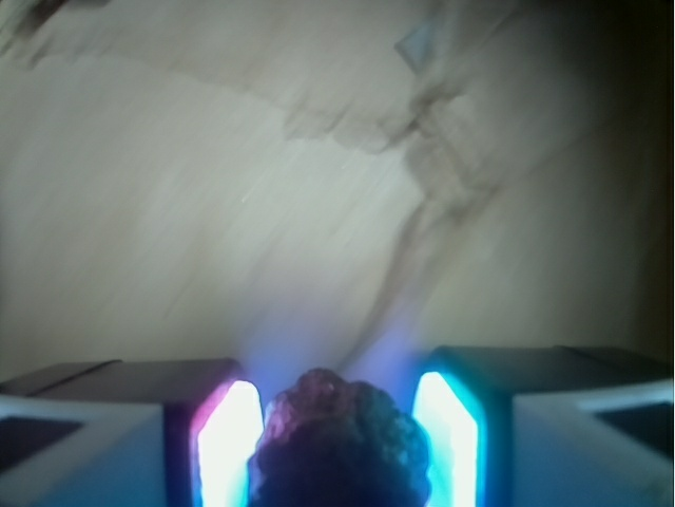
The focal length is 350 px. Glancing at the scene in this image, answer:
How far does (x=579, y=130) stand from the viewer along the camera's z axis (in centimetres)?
9.5

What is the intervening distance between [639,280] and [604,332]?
0.020 meters

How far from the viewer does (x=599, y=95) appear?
97 mm

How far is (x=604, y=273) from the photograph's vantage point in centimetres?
9.3

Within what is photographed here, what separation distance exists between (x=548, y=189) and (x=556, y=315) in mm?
34

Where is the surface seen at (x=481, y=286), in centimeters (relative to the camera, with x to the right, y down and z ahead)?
(4.2, 0.7, 8.9)

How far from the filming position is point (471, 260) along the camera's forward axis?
0.090 meters

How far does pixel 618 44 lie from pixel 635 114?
0.93 inches

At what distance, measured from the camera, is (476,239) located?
9.0 cm

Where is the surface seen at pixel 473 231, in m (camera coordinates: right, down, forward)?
(0.040, -0.007, 0.090)

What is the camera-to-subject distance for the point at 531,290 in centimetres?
9.0

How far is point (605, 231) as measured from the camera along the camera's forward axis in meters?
0.094

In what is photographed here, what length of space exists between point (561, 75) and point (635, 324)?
76 millimetres

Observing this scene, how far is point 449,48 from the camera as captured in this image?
9.4 cm

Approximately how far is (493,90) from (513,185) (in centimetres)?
2.7

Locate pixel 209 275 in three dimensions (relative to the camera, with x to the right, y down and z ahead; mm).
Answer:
(-27, 4, 85)

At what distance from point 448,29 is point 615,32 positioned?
0.197 ft

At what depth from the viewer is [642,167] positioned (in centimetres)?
9.7
